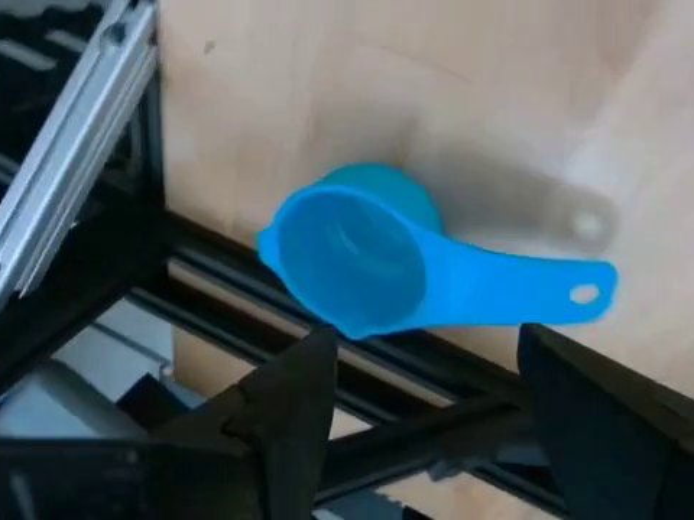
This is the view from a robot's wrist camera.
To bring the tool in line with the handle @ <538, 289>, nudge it right.
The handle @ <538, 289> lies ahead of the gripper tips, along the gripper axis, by 5.7 cm.
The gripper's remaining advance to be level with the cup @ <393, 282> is 9.6 cm.
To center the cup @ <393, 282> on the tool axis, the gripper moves 0.5 cm left and 2.5 cm down.
